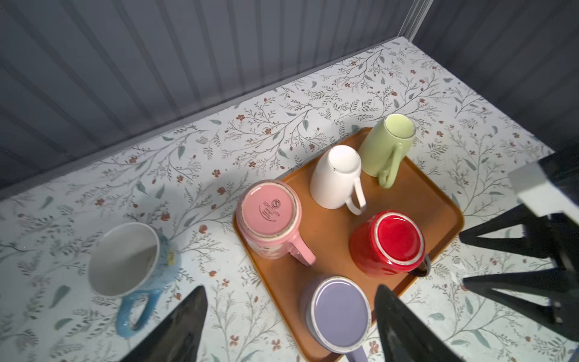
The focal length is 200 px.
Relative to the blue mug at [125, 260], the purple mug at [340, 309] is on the right in the image.
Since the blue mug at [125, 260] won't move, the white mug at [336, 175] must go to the left in the image to meet it.
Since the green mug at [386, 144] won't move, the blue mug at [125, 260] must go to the right in the image to meet it.
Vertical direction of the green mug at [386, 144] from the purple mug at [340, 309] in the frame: up
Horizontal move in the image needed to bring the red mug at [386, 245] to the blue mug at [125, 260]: left.
